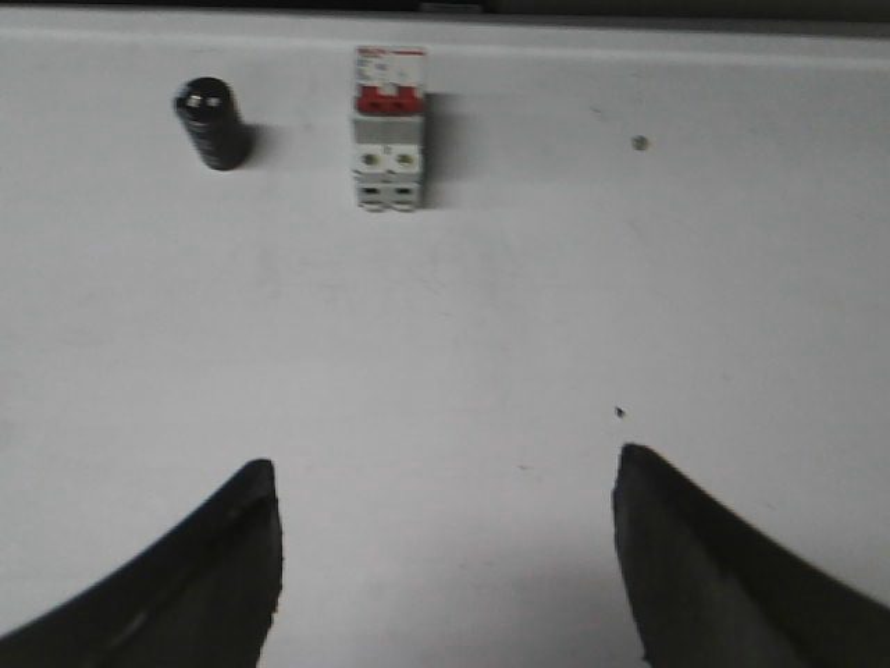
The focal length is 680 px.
The black capacitor: how long?
49 mm
will need to grip the black capacitor, how wide is it
28 mm
